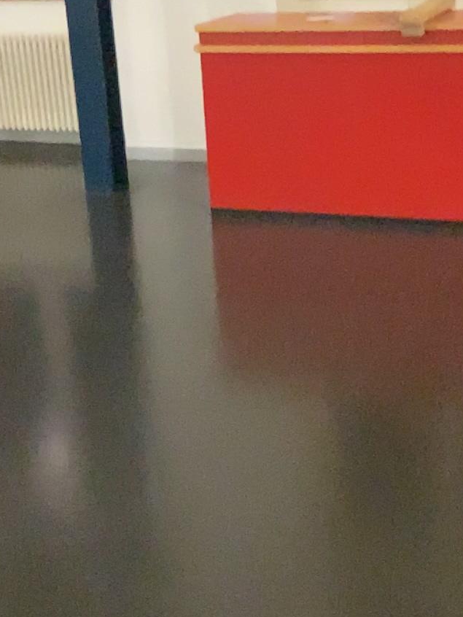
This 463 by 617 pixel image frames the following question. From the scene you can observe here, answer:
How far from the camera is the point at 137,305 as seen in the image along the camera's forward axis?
4305 millimetres

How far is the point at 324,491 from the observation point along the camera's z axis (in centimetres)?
294

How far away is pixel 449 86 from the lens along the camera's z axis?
4893 mm

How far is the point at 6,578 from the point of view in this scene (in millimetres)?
2653

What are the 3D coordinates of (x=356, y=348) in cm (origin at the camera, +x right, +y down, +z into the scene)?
(41, 13, 380)

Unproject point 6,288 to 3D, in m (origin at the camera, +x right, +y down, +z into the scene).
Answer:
(-0.87, -0.08, 4.54)

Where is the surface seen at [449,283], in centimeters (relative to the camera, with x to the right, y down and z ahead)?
(82, -10, 435)

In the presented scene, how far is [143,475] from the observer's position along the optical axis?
308 centimetres

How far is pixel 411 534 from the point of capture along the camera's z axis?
2714 mm

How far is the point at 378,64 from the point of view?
491 cm

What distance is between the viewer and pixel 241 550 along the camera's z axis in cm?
270

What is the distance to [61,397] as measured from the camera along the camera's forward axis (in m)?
3.58
